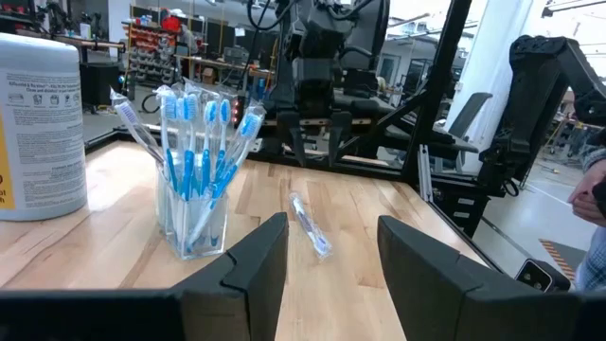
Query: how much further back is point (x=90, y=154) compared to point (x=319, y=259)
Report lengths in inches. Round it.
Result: around 5 inches
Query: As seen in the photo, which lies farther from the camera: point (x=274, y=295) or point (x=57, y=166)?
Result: point (x=57, y=166)
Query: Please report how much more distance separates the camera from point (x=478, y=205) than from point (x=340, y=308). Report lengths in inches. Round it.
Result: around 24 inches
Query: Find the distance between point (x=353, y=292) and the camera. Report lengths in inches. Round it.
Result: around 12 inches
